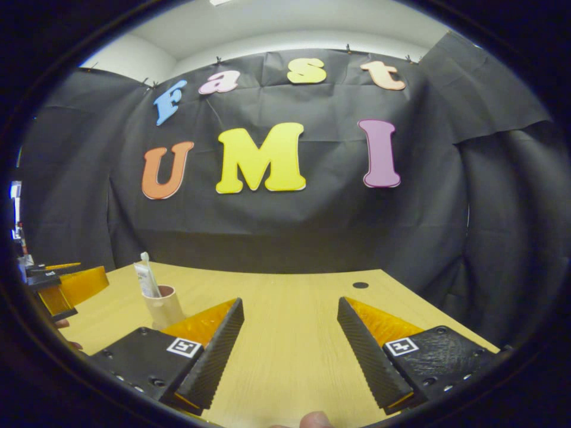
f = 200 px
In this photo, of the cup seen at 164,305 and the spot at pixel 407,326, the one closer to the camera is the spot at pixel 407,326.
The image puts the toothbrush seen at 146,258 at a depth of twenty-nine centimetres.
Between the spot at pixel 185,192 and the spot at pixel 253,320, the more distant from the lens is the spot at pixel 185,192.
